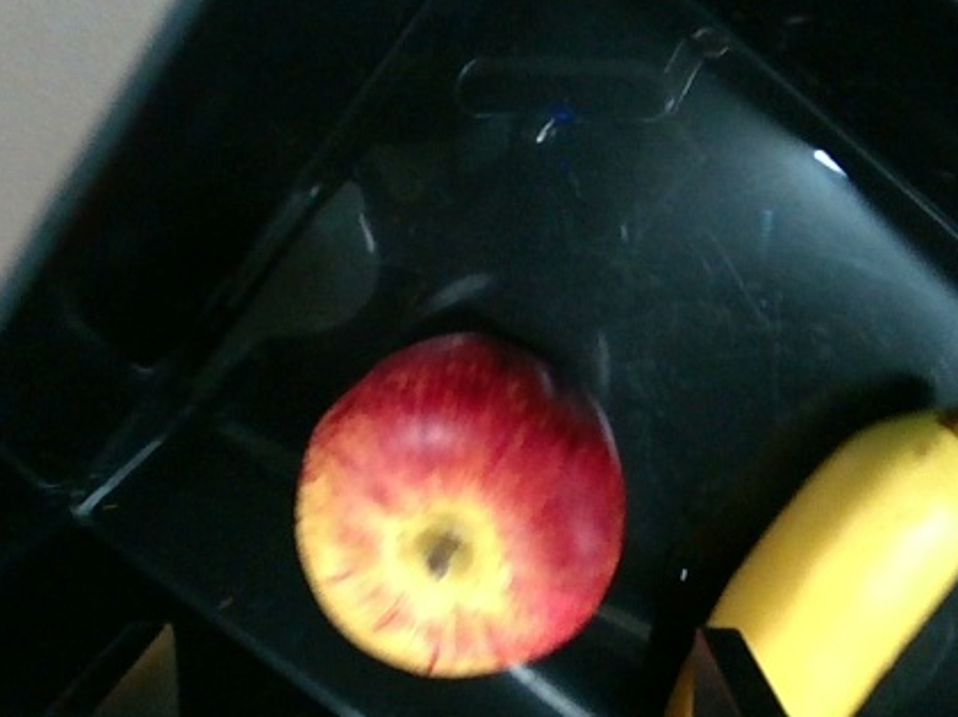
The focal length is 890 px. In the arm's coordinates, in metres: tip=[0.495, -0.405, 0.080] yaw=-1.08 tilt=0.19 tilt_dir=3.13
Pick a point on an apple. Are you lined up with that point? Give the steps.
Apple: pixel (460, 501)
Going straight down, the gripper lands at: (448, 620)
Offset right in the image ≈ 0.004 m
Offset up in the image ≈ 0.026 m
Image right, in the arm's axes = (cos(yaw), sin(yaw)) = (cos(-1.08), sin(-1.08)) = (0.471, -0.882)
Image up, in the arm's axes = (-sin(yaw), cos(yaw)) = (0.882, 0.471)
Move = offset right × image right + offset up × image up = 0.004 × (0.471, -0.882) + 0.026 × (0.882, 0.471) = (0.025, 0.009) m
Goal = tip + move = (0.495, -0.405) + (0.025, 0.009) = (0.520, -0.396) m
Length of the move = √(0.025² + 0.009²) = 0.027 m
Lined up (within 0.02 m)? 0.027 ≥ 0.02, so no
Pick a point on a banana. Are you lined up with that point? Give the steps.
Banana: pixel (854, 565)
Going straight down, the gripper lands at: (448, 620)
Offset right in the image ≈ 0.091 m
Offset up in the image ≈ -0.002 m
Image right, in the arm's axes = (cos(yaw), sin(yaw)) = (cos(-1.08), sin(-1.08)) = (0.471, -0.882)
Image up, in the arm's axes = (-sin(yaw), cos(yaw)) = (0.882, 0.471)
Move = offset right × image right + offset up × image up = 0.091 × (0.471, -0.882) + (-0.002) × (0.882, 0.471) = (0.041, -0.081) m
Goal = tip + move = (0.495, -0.405) + (0.041, -0.081) = (0.536, -0.486) m
Length of the move = √(0.041² + (-0.081)²) = 0.091 m
Lined up (within 0.02 m)? 0.091 ≥ 0.02, so no
